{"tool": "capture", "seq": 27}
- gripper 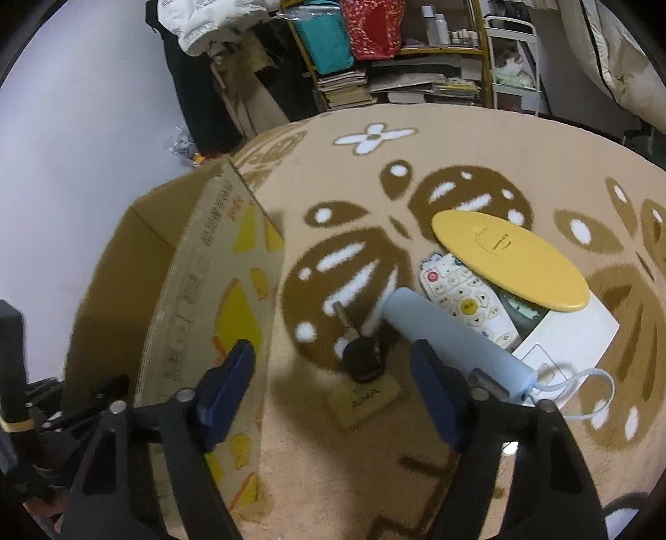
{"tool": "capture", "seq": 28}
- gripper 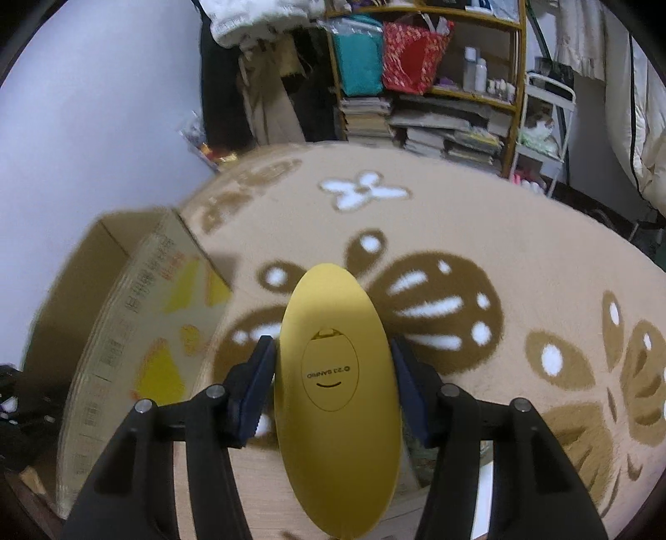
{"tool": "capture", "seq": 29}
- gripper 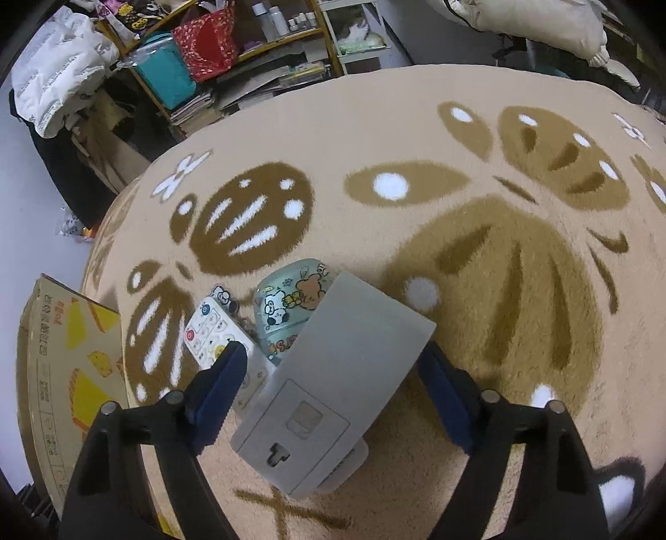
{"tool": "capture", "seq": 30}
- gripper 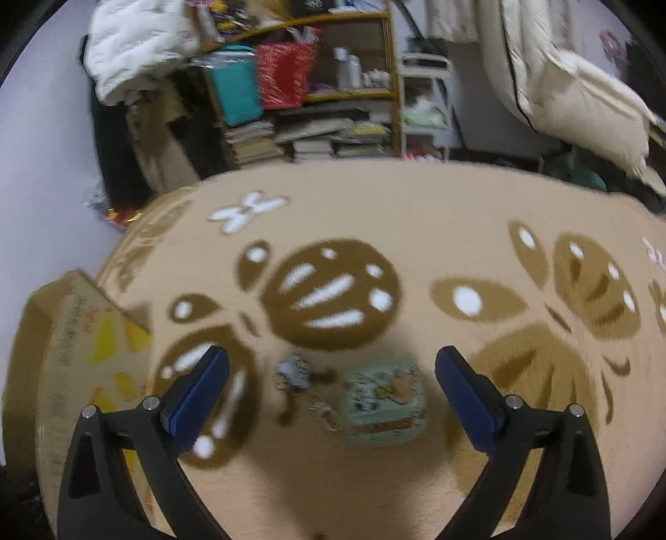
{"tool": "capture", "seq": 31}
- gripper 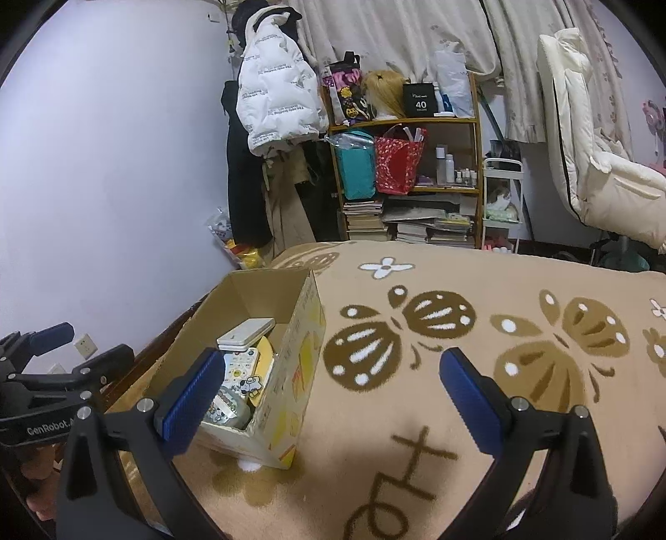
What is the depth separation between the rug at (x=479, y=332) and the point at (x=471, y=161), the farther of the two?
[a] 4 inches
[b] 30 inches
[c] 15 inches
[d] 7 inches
b
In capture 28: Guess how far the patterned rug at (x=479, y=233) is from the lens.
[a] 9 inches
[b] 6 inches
a
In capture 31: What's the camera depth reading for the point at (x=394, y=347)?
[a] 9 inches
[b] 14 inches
b
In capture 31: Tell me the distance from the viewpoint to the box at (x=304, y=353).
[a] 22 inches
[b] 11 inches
b
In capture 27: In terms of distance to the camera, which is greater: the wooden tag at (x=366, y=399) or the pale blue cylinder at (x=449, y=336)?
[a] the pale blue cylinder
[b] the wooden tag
b
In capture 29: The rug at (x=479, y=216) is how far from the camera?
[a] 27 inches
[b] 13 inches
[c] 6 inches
c
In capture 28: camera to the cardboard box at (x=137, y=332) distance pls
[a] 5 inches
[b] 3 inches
a
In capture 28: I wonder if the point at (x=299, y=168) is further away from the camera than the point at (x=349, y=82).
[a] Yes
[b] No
b
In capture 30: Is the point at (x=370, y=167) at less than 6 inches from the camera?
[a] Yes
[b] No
b
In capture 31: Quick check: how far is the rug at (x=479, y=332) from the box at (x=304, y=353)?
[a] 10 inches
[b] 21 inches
a
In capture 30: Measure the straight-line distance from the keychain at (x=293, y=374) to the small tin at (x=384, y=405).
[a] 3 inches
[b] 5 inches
a
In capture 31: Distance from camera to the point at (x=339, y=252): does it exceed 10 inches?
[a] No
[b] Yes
b
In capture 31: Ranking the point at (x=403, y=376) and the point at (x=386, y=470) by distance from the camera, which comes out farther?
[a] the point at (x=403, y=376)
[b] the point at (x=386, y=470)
a
